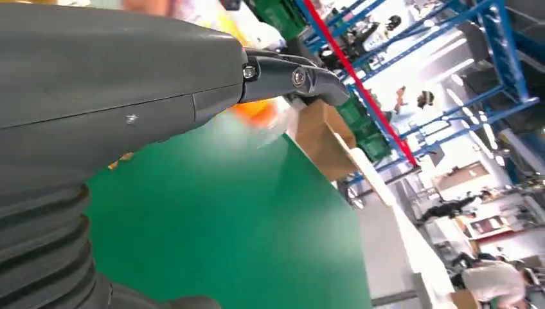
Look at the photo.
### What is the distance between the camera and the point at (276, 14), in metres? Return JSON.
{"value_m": 2.04}

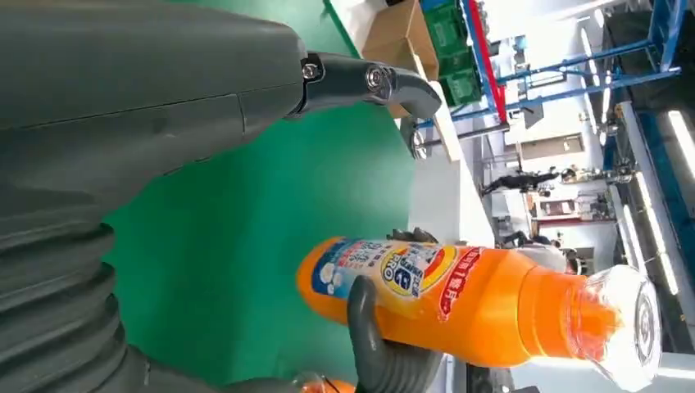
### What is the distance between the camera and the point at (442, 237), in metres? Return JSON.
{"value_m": 1.54}

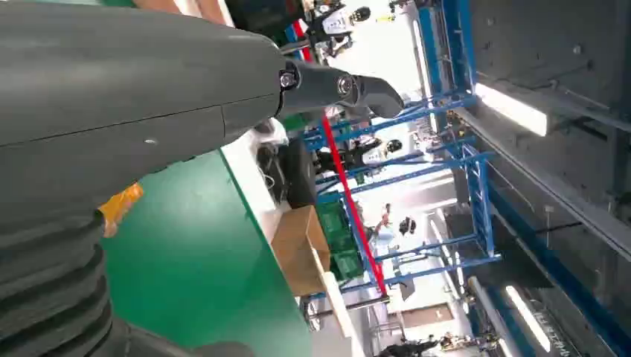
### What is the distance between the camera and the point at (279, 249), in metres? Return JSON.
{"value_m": 0.95}

